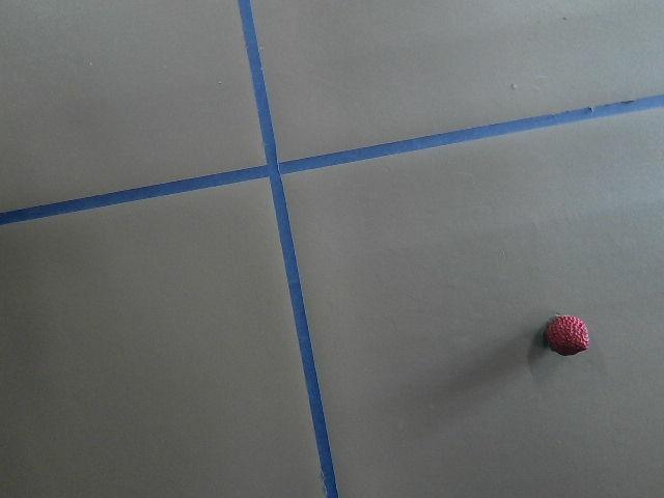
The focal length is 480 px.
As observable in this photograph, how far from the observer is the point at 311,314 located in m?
0.390

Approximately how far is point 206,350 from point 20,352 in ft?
0.497

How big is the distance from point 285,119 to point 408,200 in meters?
0.120

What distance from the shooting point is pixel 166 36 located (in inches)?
15.56

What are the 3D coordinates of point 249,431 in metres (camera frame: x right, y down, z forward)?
(-0.066, 0.144, 0.387)

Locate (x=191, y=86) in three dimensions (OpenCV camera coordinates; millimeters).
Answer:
(-115, -135, 394)

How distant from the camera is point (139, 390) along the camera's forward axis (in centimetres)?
38.8

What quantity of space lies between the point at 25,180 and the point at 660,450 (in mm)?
560

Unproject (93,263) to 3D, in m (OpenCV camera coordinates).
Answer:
(-0.193, 0.009, 0.391)

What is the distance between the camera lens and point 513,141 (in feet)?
1.290

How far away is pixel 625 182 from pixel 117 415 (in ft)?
1.482

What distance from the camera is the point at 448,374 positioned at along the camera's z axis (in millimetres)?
388

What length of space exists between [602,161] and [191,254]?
0.342 m

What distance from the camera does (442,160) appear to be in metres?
0.393

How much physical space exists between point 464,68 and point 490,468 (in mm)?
324

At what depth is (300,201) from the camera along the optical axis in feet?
1.286

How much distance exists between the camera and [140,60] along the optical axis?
39.5 cm

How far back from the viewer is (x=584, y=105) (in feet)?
1.292
